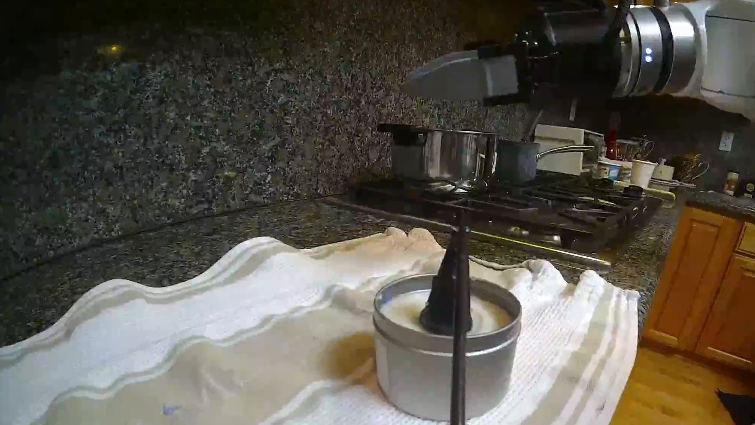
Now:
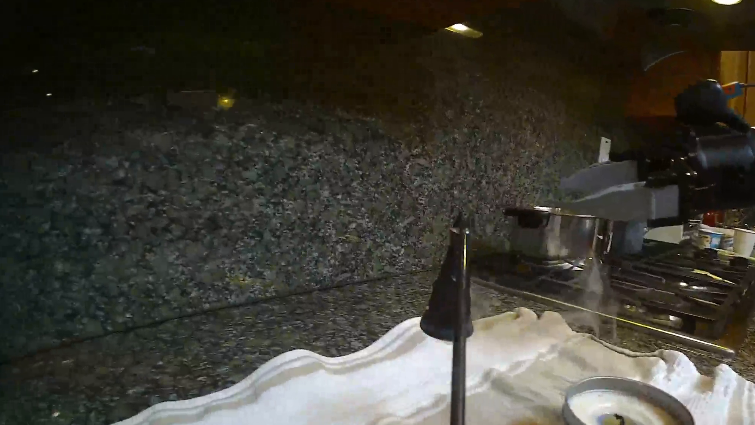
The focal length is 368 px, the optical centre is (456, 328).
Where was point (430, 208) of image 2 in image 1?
[299, 128]
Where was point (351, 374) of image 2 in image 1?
[175, 303]
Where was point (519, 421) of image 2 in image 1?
[354, 334]
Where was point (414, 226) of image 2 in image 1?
[282, 149]
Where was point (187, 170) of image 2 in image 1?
[33, 111]
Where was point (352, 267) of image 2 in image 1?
[209, 196]
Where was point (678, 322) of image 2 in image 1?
[555, 238]
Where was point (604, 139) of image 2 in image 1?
hidden
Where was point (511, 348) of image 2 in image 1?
[369, 266]
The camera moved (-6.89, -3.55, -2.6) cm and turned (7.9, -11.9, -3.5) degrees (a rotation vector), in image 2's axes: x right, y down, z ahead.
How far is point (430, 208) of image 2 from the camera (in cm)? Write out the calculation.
Same point in image 1: (299, 128)
Lens distortion: too large to triangulate
Depth ≈ 72.9 cm
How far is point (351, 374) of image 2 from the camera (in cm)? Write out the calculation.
Same point in image 1: (175, 303)
Lens distortion: too large to triangulate
Depth ≈ 34.6 cm
